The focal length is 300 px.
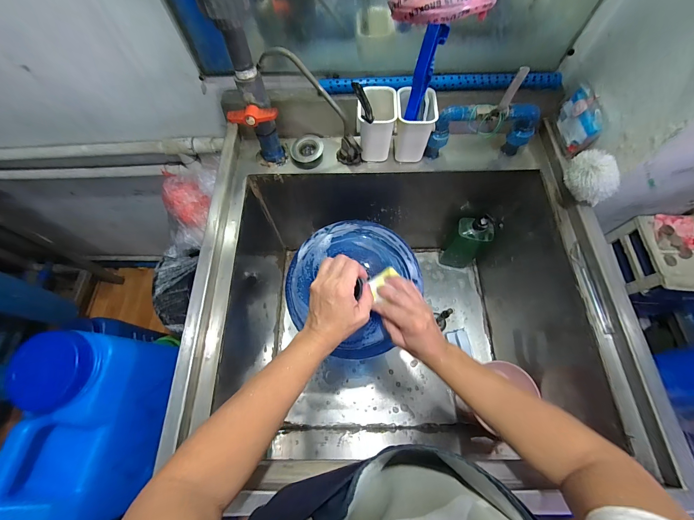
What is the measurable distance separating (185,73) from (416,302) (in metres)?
0.649

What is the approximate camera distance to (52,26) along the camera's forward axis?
54.6 cm

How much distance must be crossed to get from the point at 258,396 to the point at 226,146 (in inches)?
19.84

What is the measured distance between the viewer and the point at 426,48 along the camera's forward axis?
0.468 metres

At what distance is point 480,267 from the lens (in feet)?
3.024

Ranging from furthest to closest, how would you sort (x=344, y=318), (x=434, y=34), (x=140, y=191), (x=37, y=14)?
(x=140, y=191) > (x=37, y=14) > (x=434, y=34) > (x=344, y=318)

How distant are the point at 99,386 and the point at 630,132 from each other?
0.987m

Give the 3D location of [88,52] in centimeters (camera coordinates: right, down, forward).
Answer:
(-50.7, -40.8, 58.3)

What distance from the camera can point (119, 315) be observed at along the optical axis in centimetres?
133.3

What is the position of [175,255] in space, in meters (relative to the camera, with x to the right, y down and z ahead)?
(-0.528, -0.014, 0.918)

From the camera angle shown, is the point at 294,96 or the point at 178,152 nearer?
the point at 294,96

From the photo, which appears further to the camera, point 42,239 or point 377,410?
point 42,239

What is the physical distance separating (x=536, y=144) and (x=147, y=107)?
0.865 m

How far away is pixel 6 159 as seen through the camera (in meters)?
0.780

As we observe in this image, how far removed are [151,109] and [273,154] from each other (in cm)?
32.6

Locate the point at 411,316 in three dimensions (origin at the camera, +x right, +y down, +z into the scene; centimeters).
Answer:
(9.4, 8.2, 43.2)

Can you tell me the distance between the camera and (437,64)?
0.578m

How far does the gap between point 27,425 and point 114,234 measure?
921mm

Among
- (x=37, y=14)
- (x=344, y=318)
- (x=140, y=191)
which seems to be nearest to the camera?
(x=344, y=318)

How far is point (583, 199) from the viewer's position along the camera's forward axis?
0.521 metres

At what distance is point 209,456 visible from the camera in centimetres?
28.2

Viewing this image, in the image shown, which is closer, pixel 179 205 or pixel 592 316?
pixel 592 316

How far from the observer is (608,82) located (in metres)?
0.525
